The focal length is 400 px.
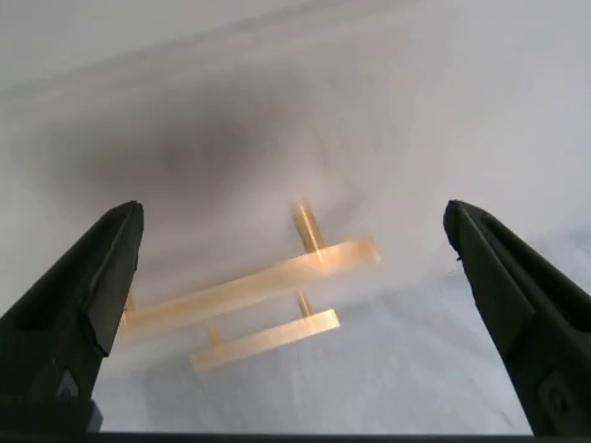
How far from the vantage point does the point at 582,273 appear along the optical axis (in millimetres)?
577

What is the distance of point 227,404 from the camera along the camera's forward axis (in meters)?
0.554

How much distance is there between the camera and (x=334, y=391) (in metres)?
0.585

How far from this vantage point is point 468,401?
0.584 m

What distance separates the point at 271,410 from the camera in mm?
569

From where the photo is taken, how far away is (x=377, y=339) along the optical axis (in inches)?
23.08

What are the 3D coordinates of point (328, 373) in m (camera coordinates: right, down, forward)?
(0.047, 0.221, 0.587)

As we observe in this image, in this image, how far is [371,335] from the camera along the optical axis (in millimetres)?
584

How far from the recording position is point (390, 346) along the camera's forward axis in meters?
0.588

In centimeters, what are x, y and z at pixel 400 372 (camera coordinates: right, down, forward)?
(14.9, 21.5, 58.3)

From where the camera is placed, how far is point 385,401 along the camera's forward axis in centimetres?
58.6
